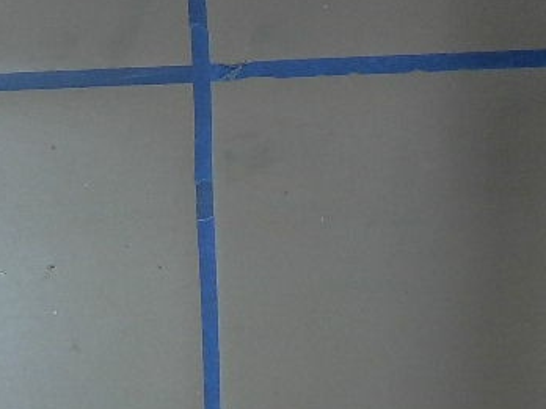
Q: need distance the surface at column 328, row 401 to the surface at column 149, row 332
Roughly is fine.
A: It comes to 5 in.
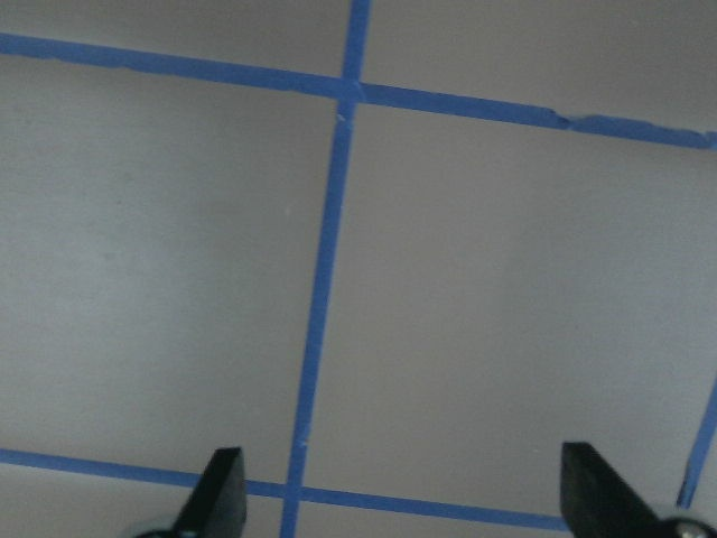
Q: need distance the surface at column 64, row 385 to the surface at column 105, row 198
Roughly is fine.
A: It comes to 5 in.
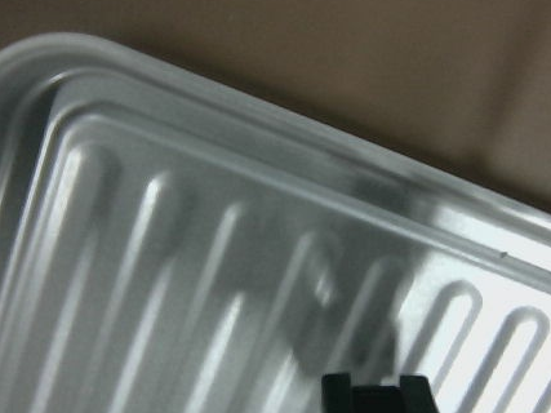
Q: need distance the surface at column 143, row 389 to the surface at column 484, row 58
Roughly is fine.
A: It comes to 5 in.
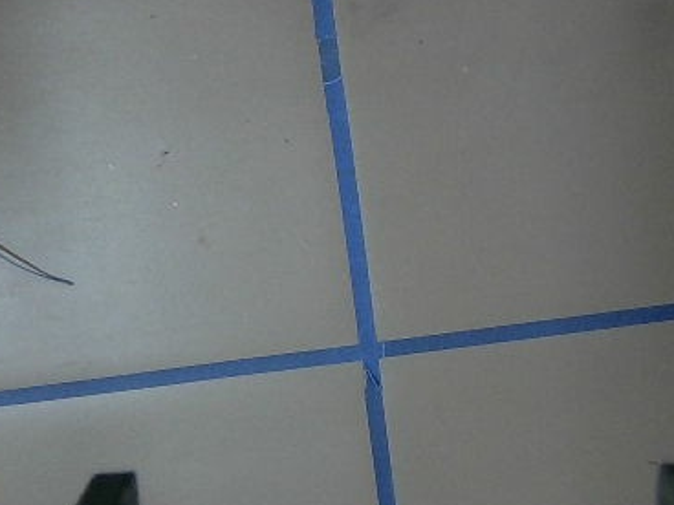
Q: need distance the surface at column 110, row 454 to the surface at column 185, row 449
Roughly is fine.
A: It comes to 2 in.
